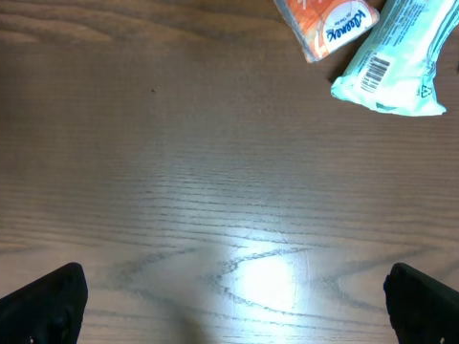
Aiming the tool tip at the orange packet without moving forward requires 3 inches right and 3 inches up.
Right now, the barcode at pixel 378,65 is 8 inches from the gripper tips.
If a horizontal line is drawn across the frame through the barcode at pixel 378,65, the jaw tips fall below it.
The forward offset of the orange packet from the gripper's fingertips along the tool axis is 6 inches.
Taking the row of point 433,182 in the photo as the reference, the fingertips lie below it.
